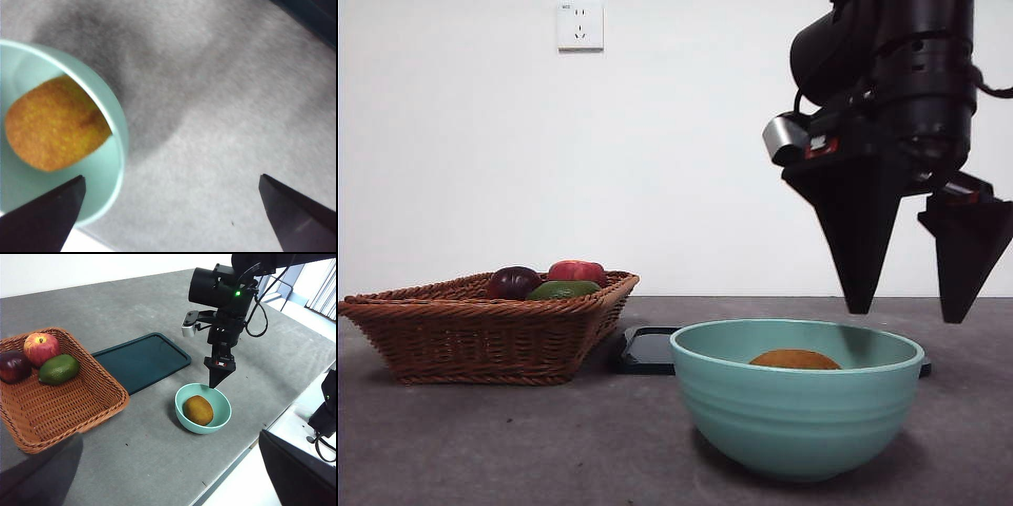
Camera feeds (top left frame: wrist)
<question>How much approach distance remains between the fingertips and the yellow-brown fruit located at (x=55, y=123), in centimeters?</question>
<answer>It's 2.9cm.</answer>
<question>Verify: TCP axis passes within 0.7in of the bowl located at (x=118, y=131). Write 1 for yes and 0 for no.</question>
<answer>0</answer>
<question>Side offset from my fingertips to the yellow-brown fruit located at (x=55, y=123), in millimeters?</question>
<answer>Around 71mm to the left.</answer>
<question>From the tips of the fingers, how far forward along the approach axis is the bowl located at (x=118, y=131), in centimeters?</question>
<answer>Close to 1.4cm.</answer>
